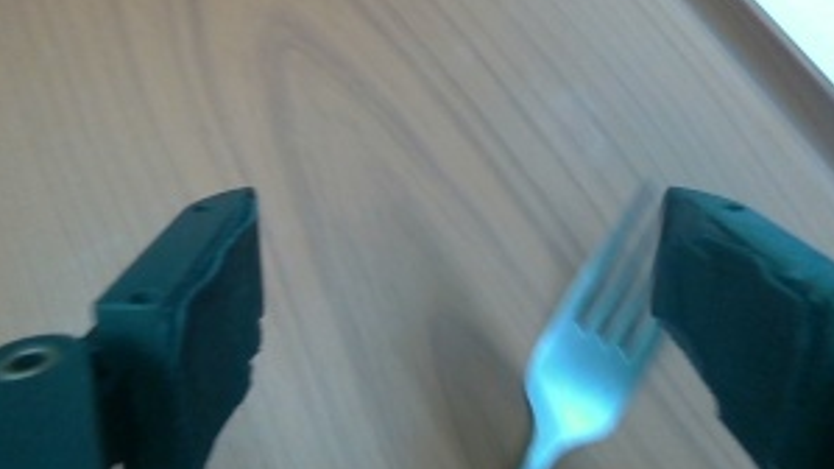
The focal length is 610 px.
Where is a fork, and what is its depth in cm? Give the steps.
Pixel: (598, 339)
Opposite edges: (539, 339), (632, 389)
Apparent size = √((632 - 539)² + (389 - 339)²) = 106 px
Physical size ≈ 2.5 cm
Distance from the camera = focal length · physical size / apparent size = 610 · 2.5 / 106 = 14.4 cm
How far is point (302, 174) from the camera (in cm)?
17.6
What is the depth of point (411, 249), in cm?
16.6
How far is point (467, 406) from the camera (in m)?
0.15
